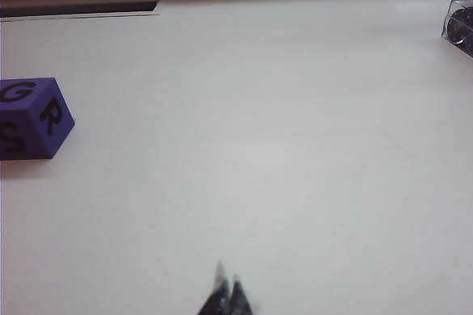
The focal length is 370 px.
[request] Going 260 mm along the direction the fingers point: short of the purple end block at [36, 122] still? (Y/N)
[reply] N
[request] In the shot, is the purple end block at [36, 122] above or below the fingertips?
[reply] Above
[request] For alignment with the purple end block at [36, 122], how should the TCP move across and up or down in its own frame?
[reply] Left by 175 mm, down by 56 mm
